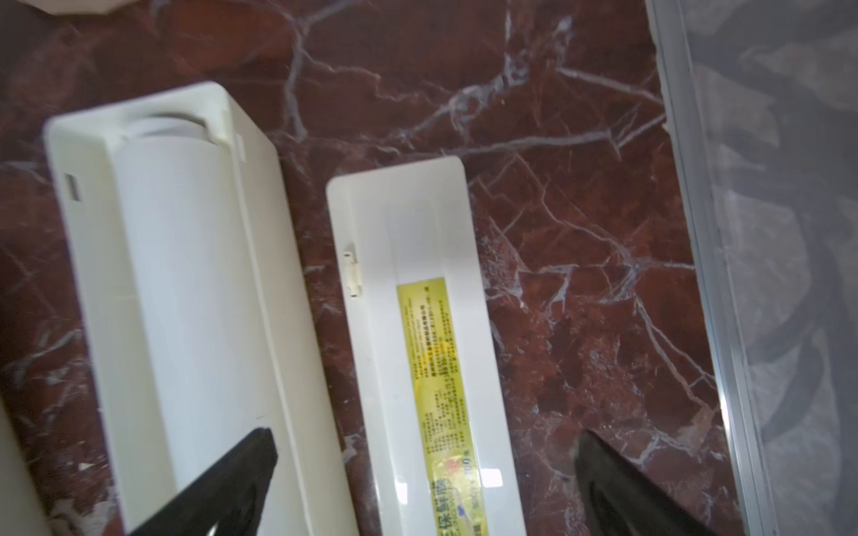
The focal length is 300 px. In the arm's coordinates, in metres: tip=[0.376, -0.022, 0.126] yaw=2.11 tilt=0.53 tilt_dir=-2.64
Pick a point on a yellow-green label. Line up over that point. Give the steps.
Yellow-green label: pixel (427, 322)
Spot straight below the gripper: (418, 362)
Gap right in the image ≈ 0.006 m
Gap up in the image ≈ 0.024 m
Image right, in the arm's axes = (cos(yaw), sin(yaw)) = (cos(2.11), sin(2.11)) = (-0.513, 0.858)
Image up, in the arm's axes = (-sin(yaw), cos(yaw)) = (-0.858, -0.513)
Move = gap right * image right + gap up * image up = 0.006 * (-0.513, 0.858) + 0.024 * (-0.858, -0.513) = (-0.024, -0.007) m
Goal = tip + move = (0.376, -0.022) + (-0.024, -0.007) = (0.352, -0.029) m
Length of the move = sqrt((-0.024)^2 + (-0.007)^2) = 0.025 m
Lined up to begin with (within 0.02 m)? 0.025 >= 0.02, so no
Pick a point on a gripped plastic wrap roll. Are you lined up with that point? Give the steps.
Gripped plastic wrap roll: pixel (216, 384)
Spot straight below the gripper: (418, 362)
Gap right in the image ≈ -0.101 m
Gap up in the image ≈ 0.001 m
Image right, in the arm's axes = (cos(yaw), sin(yaw)) = (cos(2.11), sin(2.11)) = (-0.513, 0.858)
Image up, in the arm's axes = (-sin(yaw), cos(yaw)) = (-0.858, -0.513)
Move = gap right * image right + gap up * image up = -0.101 * (-0.513, 0.858) + 0.001 * (-0.858, -0.513) = (0.051, -0.087) m
Goal = tip + move = (0.376, -0.022) + (0.051, -0.087) = (0.427, -0.109) m
Length of the move = sqrt(0.051^2 + (-0.087)^2) = 0.101 m
Lined up (within 0.02 m)? 0.101 >= 0.02, so no
